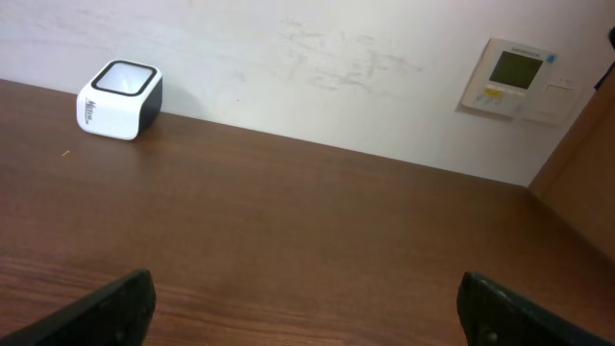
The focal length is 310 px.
Prompt: Work out how much farther pixel (516, 155) lies from the camera than pixel (388, 268) does. In mm, please. Leave out the unit.
Response: 299

Prompt: Work out how much farther the pale scuffed wall @ (289, 77) lies from the camera than the brown table @ (317, 221) does. In mm, please. Leave out the unit.
Response: 166

Prompt: Work out how much farther pixel (312, 49) lies from the camera than pixel (116, 86) does. In mm, please. Leave out the unit.
Response: 82

Prompt: Judge whether the brown wooden board @ (581, 183) lies more than 1400 millimetres away from the camera. Answer yes or no.
Response: No

Prompt: Which is more close to camera, pixel (278, 17) or pixel (33, 131)?
Response: pixel (33, 131)

Prompt: How far would I have to move to get from the pale scuffed wall @ (289, 77) to pixel (388, 268) in a straight line, in mm? Leave out the unit.
Response: 382

